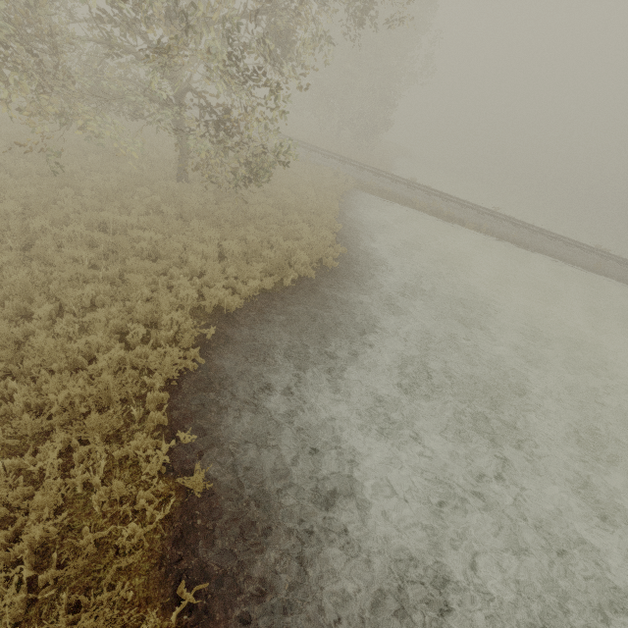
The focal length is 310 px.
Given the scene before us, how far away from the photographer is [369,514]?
5.63m

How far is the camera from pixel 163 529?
454cm

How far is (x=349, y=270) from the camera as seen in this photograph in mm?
12461

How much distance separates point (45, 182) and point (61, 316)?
229 inches

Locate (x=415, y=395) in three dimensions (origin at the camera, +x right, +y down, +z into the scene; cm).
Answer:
(267, 215, 826)

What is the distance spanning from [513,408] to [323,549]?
703 centimetres

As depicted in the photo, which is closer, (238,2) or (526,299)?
(526,299)

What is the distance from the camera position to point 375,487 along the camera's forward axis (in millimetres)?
6066

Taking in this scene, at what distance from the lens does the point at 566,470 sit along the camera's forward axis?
787 centimetres

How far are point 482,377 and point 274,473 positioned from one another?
7270 mm

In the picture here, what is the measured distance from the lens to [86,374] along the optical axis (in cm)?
585

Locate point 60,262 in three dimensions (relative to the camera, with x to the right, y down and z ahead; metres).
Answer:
(-6.13, -1.24, 7.59)

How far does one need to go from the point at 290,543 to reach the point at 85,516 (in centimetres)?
298

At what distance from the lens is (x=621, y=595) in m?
5.90

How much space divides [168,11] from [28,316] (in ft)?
27.4

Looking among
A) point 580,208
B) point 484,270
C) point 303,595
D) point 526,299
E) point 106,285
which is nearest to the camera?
point 303,595

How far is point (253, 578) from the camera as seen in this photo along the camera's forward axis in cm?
444

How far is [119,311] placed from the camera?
7.33m

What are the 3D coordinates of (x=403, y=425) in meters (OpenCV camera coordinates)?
(2.12, 2.63, 7.41)

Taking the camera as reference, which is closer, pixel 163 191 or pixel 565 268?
pixel 163 191

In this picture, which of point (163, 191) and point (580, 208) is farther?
point (580, 208)

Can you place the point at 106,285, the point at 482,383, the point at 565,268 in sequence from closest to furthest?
the point at 106,285 < the point at 482,383 < the point at 565,268
